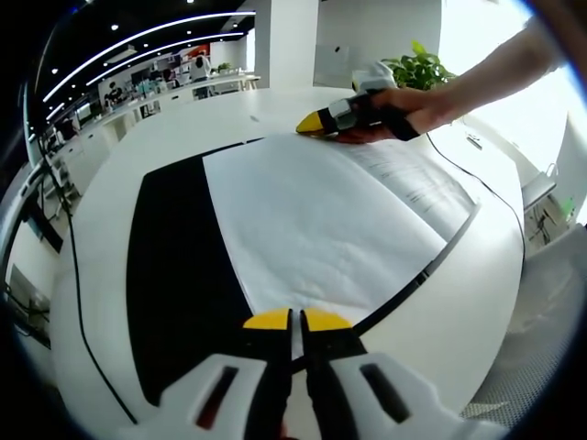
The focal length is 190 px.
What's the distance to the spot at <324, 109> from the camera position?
about 27.2 centimetres
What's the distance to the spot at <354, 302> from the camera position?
about 12.4 centimetres
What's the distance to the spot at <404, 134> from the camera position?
about 23.3 centimetres
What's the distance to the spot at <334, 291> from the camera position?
about 13.1 centimetres
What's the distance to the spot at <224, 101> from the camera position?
about 62.0 centimetres
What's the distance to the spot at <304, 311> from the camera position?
about 10.5 centimetres
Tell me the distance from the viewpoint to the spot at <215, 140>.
about 32.0 centimetres
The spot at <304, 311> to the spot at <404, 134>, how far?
about 27.2 centimetres
